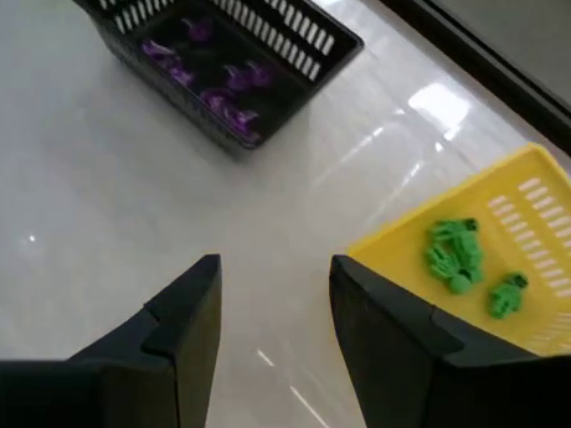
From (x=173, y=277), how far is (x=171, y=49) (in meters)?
0.168

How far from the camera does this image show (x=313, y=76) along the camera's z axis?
29.3 centimetres

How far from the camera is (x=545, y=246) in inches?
10.68

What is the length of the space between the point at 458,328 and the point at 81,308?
209 millimetres

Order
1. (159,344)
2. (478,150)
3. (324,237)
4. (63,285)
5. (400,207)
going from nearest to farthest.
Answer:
(159,344), (63,285), (324,237), (400,207), (478,150)

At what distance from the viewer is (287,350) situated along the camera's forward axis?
23.7 centimetres

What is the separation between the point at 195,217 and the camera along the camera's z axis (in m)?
0.252

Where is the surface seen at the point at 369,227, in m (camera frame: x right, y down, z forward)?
(0.055, 0.009, 0.276)

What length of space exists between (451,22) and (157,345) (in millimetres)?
371

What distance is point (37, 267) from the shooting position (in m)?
0.220

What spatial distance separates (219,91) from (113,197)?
0.344ft

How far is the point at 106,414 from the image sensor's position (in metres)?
0.034

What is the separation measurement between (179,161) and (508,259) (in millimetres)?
229

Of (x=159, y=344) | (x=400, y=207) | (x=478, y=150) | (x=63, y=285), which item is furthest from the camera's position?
(x=478, y=150)

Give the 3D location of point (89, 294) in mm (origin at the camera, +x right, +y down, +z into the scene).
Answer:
(-112, 46, 222)

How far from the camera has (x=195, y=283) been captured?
8.4 cm

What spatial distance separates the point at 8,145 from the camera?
239mm

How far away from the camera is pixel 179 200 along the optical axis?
25.3 centimetres

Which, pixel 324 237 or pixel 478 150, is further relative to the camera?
pixel 478 150

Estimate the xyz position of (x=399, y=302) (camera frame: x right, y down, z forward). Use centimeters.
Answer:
(2.2, 1.7, 8.1)

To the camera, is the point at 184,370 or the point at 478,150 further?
the point at 478,150

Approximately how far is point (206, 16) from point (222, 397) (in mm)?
267

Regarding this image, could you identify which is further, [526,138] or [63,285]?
[526,138]
